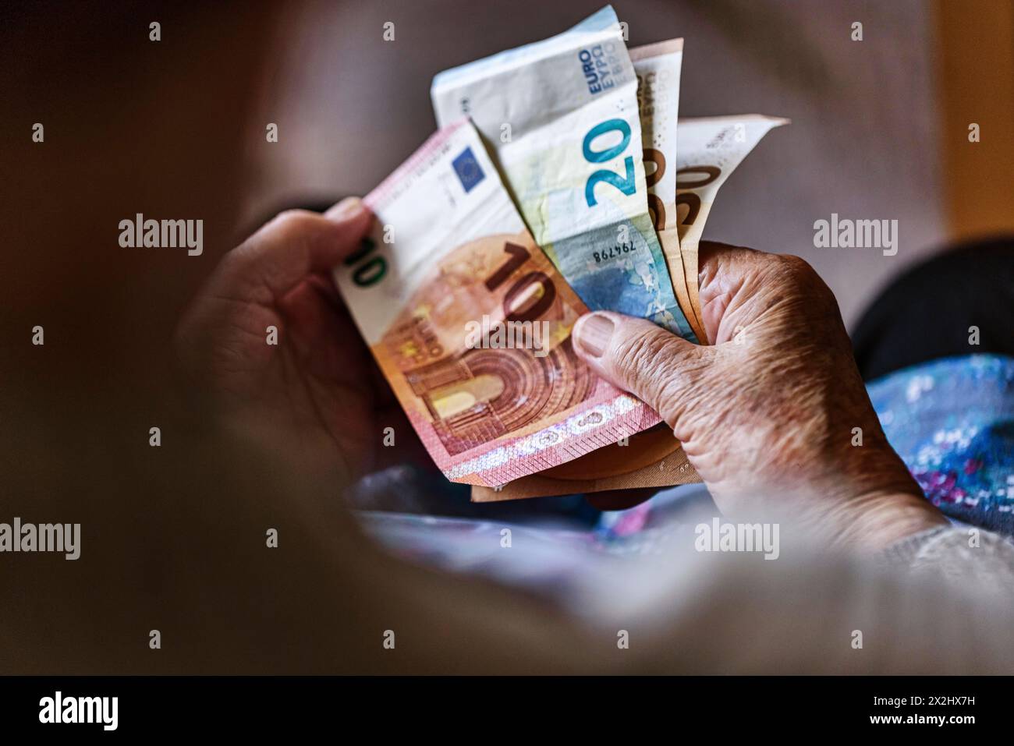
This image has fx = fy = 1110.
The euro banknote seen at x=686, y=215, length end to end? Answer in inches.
5.1 in
